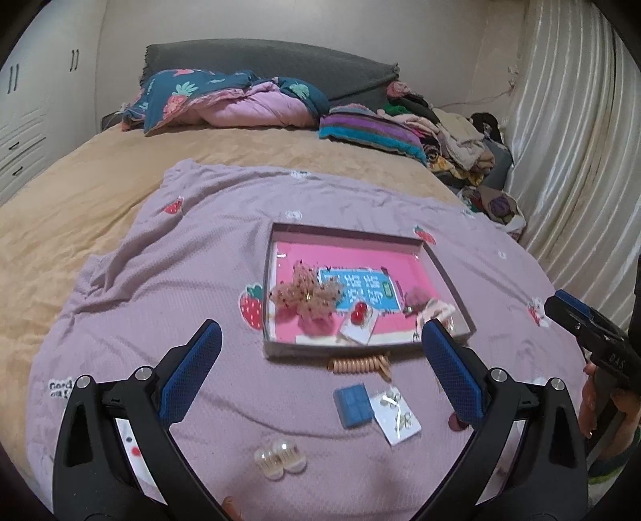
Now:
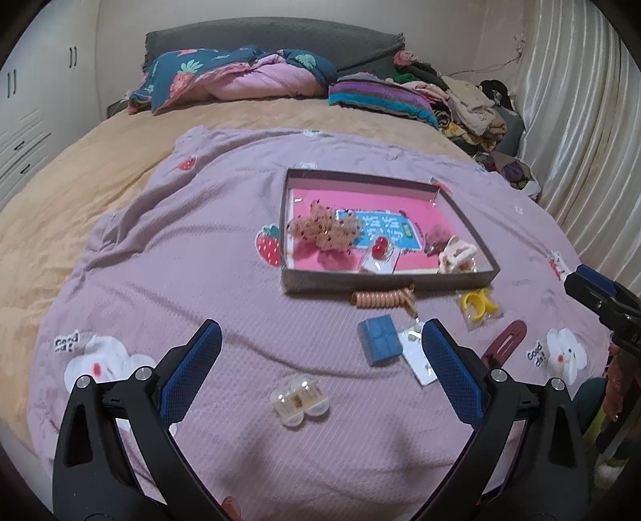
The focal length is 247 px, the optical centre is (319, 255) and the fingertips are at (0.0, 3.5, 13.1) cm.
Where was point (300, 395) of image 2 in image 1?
[280, 455]
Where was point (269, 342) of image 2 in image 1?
[251, 405]
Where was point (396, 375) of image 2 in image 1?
[368, 436]
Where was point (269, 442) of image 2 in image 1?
[254, 491]
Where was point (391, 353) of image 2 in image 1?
[363, 418]
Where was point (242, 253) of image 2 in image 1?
[225, 314]
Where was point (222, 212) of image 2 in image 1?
[207, 267]
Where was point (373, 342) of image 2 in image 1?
[347, 409]
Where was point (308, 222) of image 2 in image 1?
[290, 287]
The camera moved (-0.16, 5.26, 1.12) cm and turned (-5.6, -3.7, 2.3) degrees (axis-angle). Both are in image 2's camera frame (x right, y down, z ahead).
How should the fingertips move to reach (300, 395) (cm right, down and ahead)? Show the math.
In image 1: (280, 455)
Lens distortion: too large to triangulate
Depth ~ 17.1 cm
Right of the camera ~ -1.5 cm
Down from the camera ~ 11.0 cm
From the fingertips = (right, down, depth) - fingertips = (-1.5, 11.0, 17.1) - (0.0, 3.5, 13.1) = (-1.5, 7.5, 4.0) cm
Between the fingers? no
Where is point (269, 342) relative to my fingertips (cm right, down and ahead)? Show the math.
In image 1: (251, 405)
Lens distortion: too large to triangulate
Depth ~ 21.7 cm
Right of the camera ~ -4.7 cm
Down from the camera ~ 8.1 cm
From the fingertips = (right, down, depth) - fingertips = (-4.7, 8.1, 21.7) - (0.0, 3.5, 13.1) = (-4.7, 4.6, 8.6) cm
Between the fingers? no
